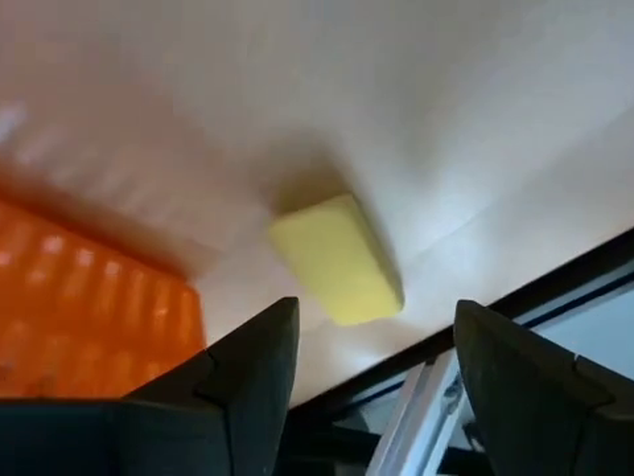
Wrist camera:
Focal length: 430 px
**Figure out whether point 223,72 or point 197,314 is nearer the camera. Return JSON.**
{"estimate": "point 223,72"}

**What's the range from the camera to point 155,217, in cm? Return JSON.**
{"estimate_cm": 11.8}

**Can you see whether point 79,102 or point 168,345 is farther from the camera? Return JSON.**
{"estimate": "point 168,345"}

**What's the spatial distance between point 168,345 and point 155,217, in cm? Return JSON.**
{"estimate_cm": 3.4}

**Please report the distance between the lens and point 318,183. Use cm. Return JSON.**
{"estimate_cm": 11.0}

